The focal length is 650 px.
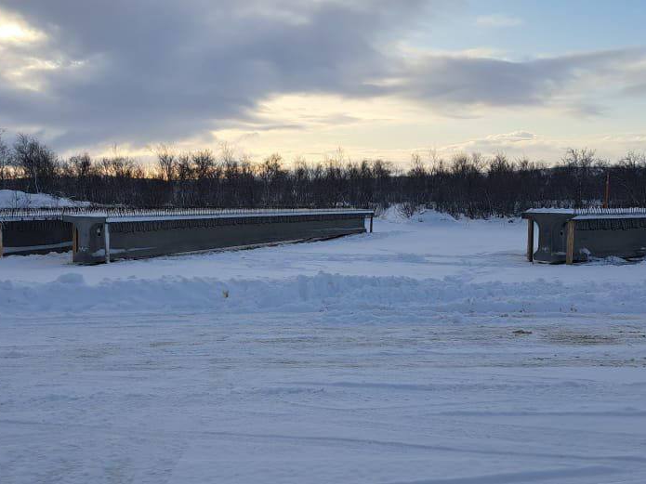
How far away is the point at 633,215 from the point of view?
22788 mm

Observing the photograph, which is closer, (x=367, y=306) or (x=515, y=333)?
(x=515, y=333)

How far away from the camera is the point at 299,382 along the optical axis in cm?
703

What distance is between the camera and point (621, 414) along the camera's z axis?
20.2ft

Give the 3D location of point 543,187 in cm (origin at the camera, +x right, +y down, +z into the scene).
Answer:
(2218, -557, 6905)

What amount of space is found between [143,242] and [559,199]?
51.7 metres

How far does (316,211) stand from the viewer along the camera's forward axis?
3477cm

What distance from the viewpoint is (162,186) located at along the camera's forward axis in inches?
2642

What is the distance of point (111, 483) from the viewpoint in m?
4.41

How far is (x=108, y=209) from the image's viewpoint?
1018 inches

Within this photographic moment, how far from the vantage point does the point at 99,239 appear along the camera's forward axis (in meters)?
20.1

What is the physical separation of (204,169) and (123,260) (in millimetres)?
52871

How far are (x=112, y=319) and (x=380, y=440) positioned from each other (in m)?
6.76

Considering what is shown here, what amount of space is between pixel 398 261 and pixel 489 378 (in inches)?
543

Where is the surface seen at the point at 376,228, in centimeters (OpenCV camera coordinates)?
(349, -92, 4366)

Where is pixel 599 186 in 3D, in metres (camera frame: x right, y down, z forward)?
(26.98, -5.49, 67.53)

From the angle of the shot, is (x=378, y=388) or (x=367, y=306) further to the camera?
(x=367, y=306)

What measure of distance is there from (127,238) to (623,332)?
15.5 meters

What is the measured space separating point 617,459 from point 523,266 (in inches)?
603

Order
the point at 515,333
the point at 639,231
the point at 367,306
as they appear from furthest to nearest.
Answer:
the point at 639,231
the point at 367,306
the point at 515,333

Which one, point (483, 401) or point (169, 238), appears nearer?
point (483, 401)

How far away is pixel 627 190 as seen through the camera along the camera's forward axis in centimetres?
6187

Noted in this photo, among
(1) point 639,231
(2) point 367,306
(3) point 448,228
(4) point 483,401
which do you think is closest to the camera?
(4) point 483,401
